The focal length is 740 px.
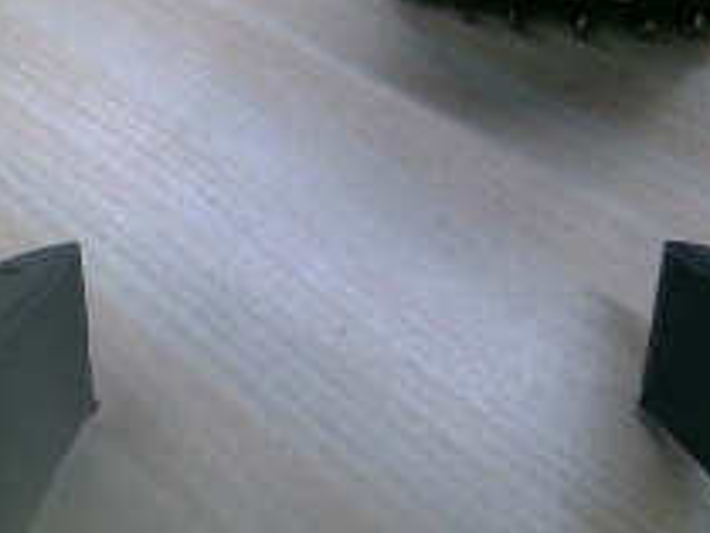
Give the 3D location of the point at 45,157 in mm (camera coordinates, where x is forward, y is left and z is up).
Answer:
(123, 53, 19)

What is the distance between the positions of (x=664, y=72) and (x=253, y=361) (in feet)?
0.28

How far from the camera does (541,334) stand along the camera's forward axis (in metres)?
0.11

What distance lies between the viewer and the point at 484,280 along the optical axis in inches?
4.51

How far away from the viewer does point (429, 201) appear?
0.12 metres

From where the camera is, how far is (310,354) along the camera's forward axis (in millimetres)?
110

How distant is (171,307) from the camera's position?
0.11m

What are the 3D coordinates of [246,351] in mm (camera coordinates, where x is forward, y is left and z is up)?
(111, 16, -13)

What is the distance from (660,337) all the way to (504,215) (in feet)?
0.12

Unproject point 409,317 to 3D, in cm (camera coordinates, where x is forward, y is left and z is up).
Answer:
(11.2, -0.8, -0.8)

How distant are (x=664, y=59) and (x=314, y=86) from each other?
6.0 cm

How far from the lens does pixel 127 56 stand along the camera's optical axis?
0.428 feet

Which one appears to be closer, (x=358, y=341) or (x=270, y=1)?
(x=358, y=341)

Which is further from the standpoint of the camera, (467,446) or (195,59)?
(195,59)

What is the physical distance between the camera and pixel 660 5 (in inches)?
5.02

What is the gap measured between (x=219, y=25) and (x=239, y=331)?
58 millimetres

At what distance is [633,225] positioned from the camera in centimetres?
11.8

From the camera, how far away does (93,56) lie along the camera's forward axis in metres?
0.13

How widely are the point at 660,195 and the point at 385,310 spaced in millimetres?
48

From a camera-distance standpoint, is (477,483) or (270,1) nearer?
(477,483)

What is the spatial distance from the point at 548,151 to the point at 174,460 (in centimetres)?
7.6
